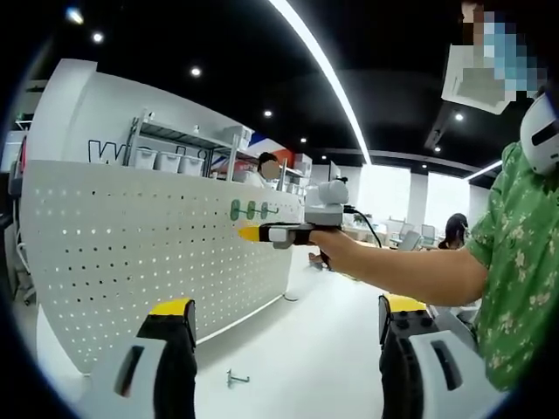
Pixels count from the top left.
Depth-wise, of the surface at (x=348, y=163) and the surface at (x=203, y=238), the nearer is the surface at (x=203, y=238).
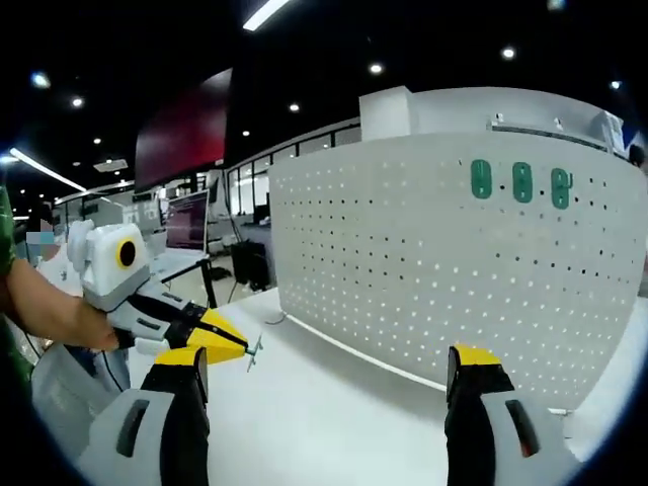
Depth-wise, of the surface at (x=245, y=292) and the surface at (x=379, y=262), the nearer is the surface at (x=379, y=262).
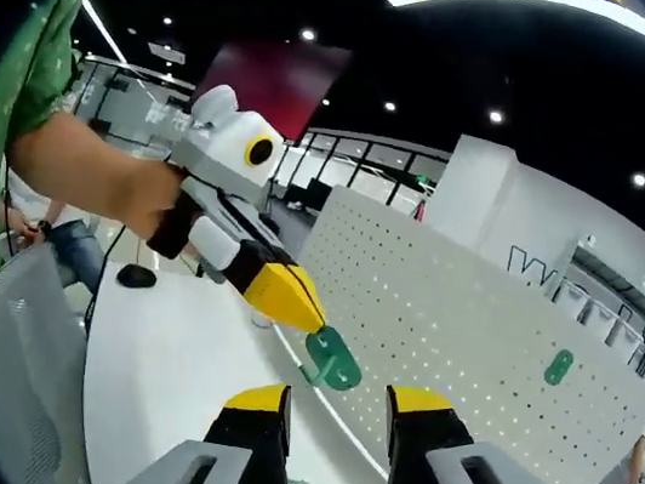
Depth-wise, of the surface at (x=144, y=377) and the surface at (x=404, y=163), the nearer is the surface at (x=144, y=377).
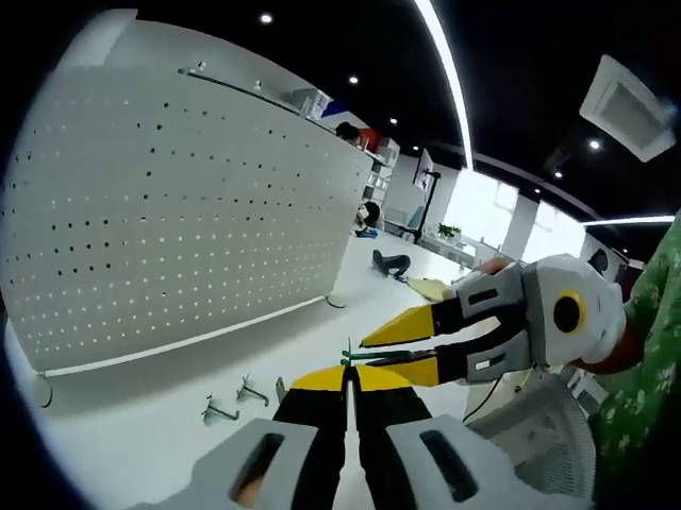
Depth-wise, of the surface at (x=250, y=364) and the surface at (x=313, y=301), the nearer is the surface at (x=250, y=364).
